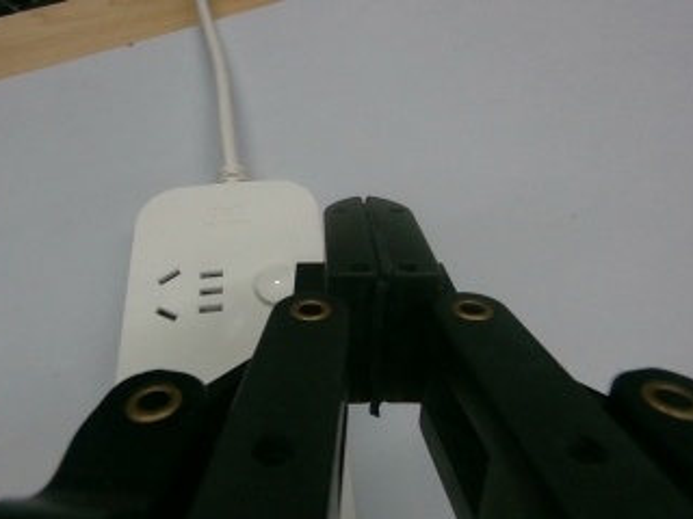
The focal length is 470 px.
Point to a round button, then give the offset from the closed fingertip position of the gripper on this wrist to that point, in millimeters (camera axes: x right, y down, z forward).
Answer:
[271,284], offset (-31, 6, 46)

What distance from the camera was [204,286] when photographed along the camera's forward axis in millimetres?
157

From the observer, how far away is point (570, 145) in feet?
0.789

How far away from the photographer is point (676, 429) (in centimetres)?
5.8

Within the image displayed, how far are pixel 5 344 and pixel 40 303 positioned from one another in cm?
1.9

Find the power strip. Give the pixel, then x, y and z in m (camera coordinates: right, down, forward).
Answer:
(204, 286), at (-0.048, 0.009, 0.157)

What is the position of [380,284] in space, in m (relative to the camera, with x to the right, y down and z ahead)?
(0.006, 0.004, 0.083)

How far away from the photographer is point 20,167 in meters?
0.223

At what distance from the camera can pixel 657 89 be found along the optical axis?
26.5cm

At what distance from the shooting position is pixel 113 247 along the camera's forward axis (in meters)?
0.200

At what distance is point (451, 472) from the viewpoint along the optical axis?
0.246 ft

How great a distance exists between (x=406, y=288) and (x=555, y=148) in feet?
0.635

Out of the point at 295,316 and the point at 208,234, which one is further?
the point at 208,234

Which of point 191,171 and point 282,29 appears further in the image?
point 282,29

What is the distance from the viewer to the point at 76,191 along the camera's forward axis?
0.708 feet

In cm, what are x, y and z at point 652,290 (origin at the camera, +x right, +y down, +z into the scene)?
(12.7, 1.3, 19.9)

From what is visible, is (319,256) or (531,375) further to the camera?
(319,256)

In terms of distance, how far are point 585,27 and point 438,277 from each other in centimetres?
28.9

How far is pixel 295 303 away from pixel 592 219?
184 millimetres
